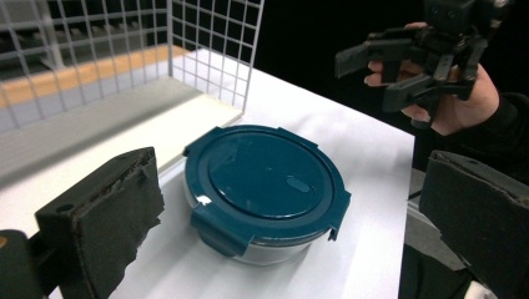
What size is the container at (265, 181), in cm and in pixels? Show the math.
Physical span ≈ 14.0 cm
Opposite edges: (189, 202), (343, 184)
Span in the image = √((343 - 189)² + (202 - 184)²) = 155 px
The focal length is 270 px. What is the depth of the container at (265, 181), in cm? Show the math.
Distance = focal length · physical span / span in the image = 270 · 14.0 / 155 = 24.4 cm
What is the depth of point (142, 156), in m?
0.08
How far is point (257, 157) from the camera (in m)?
0.26
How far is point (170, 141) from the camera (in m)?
0.34
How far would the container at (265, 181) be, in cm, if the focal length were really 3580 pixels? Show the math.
Distance = focal length · physical span / span in the image = 3580 · 14.0 / 155 = 323.4 cm
